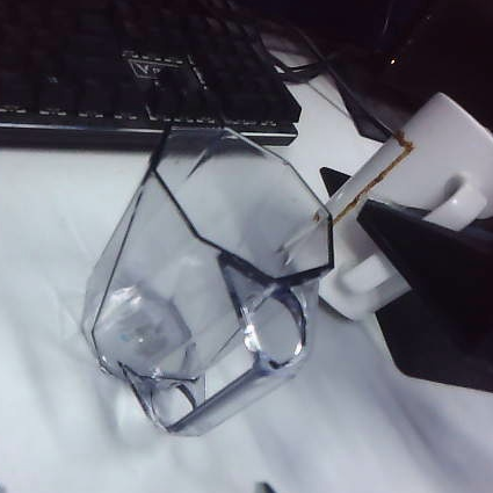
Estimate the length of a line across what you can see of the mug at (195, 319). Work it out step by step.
Real span ≈ 12.9 cm
Edges: (147, 413), (280, 158)
Apparent span = √((280 - 147)² + (413 - 158)²) = 288 px
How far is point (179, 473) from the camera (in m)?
0.230
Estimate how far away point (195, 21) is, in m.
0.394
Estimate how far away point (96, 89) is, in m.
0.306
